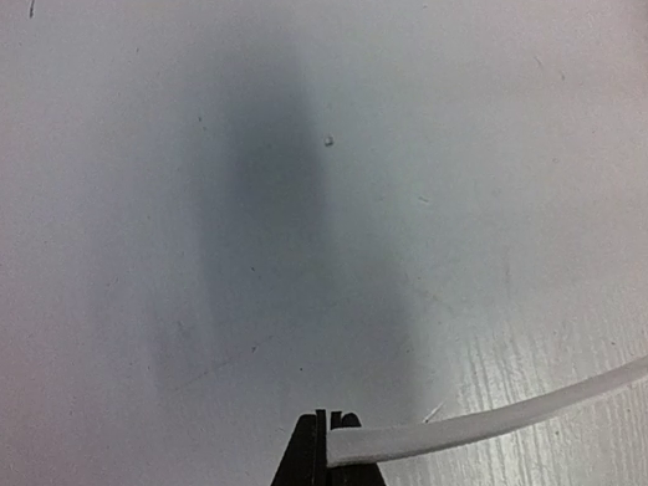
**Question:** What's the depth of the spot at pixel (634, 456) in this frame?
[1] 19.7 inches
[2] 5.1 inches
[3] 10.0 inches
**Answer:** [2]

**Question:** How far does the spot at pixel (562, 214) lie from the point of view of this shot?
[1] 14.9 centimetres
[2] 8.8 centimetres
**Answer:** [1]

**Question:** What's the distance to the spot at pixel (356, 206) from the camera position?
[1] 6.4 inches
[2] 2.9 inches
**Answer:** [1]

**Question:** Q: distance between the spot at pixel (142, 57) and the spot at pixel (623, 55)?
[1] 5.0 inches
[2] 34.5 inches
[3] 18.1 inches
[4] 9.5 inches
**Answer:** [4]

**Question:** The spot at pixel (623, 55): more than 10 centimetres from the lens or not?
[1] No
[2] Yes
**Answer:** [2]

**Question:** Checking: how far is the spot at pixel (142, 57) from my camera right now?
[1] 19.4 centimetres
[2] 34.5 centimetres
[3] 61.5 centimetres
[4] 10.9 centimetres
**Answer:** [1]

